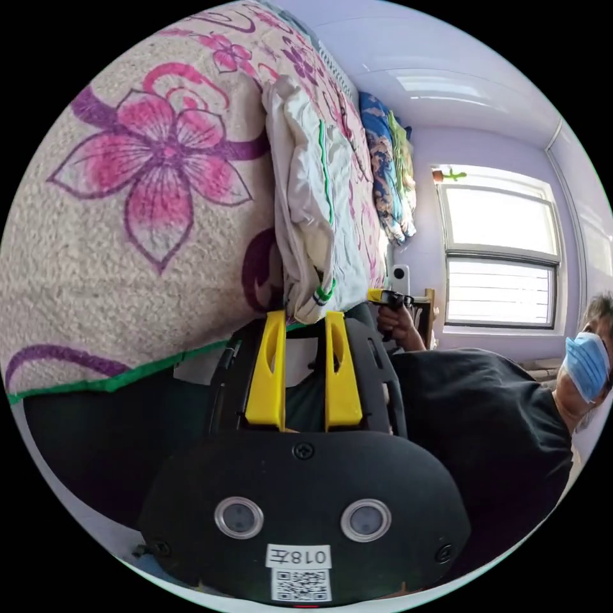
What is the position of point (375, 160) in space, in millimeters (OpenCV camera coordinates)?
(364, -817, 721)

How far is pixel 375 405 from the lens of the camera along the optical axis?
64 mm

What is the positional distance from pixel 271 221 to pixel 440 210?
5.489 ft

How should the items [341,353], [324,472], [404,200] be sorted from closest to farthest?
[324,472] → [341,353] → [404,200]

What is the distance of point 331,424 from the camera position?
0.198 feet

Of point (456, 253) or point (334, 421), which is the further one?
point (456, 253)

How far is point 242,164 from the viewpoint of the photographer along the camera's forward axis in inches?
4.38

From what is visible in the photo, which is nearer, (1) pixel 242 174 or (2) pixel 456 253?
(1) pixel 242 174

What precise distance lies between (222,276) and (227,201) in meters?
0.06

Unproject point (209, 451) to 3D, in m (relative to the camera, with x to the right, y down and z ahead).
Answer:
(-0.032, 0.046, 0.042)

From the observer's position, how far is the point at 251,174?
0.12 m

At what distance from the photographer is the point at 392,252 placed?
1.30m

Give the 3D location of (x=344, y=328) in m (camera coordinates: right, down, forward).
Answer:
(0.021, 0.010, 0.103)

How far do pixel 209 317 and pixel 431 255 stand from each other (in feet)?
5.23

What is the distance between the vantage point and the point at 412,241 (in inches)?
49.31

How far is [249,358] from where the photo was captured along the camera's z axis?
85 millimetres

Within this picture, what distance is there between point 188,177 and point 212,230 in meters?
0.04

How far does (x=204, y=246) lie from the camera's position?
0.10m

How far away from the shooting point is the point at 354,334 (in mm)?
100

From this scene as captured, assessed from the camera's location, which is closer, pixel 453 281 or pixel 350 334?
pixel 350 334

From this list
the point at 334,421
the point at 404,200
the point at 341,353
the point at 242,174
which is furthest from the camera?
the point at 404,200

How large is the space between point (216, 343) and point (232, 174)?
0.465ft

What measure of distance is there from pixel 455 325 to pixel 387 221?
1175 millimetres
